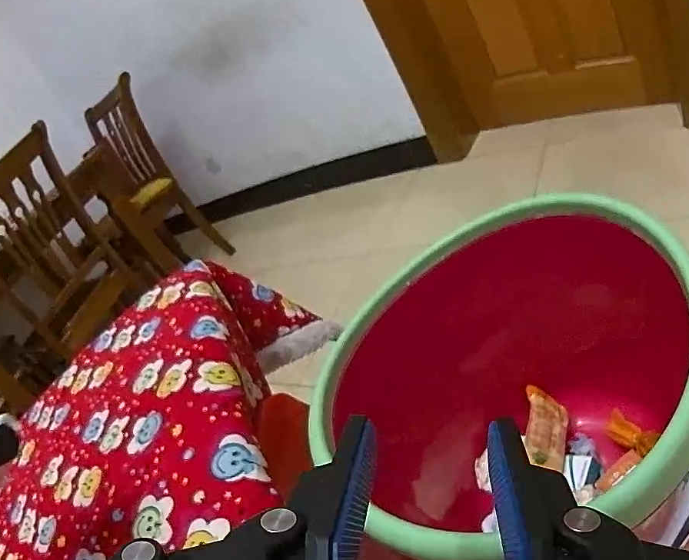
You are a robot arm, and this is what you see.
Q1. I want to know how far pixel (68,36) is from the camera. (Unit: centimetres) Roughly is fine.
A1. 200 centimetres

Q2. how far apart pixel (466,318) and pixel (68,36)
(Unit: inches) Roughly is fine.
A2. 105 inches

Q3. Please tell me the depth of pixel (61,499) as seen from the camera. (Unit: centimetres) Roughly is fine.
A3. 32 centimetres

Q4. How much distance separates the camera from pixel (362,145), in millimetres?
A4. 1827 millimetres

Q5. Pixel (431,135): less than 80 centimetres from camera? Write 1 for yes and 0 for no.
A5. 0

